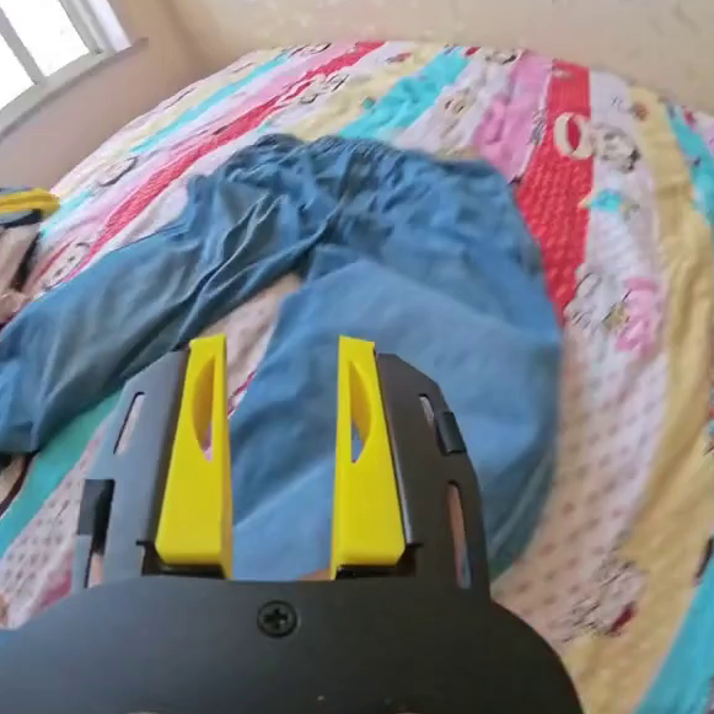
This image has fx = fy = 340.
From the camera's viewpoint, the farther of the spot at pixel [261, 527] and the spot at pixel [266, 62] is the spot at pixel [266, 62].
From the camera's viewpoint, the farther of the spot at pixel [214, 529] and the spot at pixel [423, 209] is the spot at pixel [423, 209].
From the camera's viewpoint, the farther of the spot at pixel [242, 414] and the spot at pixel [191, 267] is the spot at pixel [191, 267].
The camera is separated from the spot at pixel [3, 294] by 45.7 centimeters.
